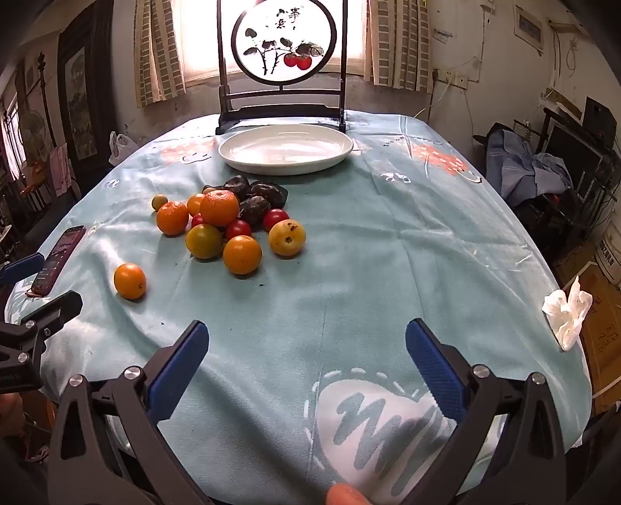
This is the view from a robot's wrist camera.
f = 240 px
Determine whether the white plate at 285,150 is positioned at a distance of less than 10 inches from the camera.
No
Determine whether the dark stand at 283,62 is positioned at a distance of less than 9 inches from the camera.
No
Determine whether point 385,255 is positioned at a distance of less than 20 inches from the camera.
Yes
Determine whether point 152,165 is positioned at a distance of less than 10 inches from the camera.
No
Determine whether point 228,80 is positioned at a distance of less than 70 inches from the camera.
Yes
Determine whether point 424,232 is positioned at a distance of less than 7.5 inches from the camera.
No
